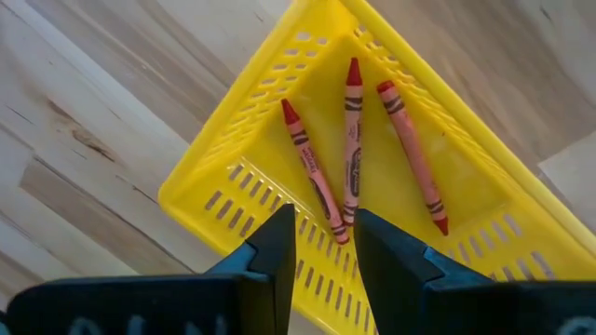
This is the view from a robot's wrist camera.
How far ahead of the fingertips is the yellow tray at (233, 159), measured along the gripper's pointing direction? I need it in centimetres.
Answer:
6.3 centimetres
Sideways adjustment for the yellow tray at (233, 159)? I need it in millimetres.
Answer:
49 millimetres left
